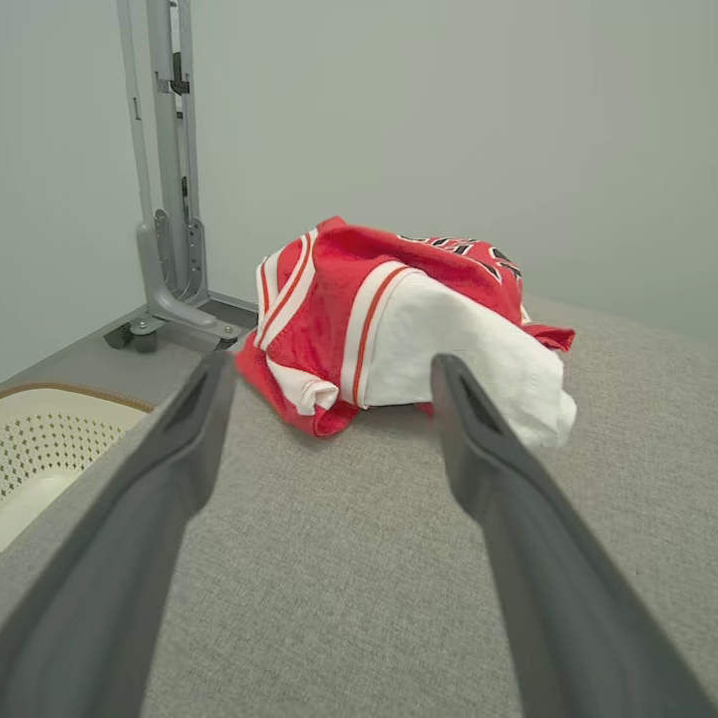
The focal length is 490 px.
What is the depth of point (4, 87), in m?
0.630
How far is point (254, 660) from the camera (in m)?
0.195
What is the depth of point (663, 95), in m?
0.606
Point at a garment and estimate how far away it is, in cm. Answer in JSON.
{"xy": [377, 297], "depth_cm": 26.9}
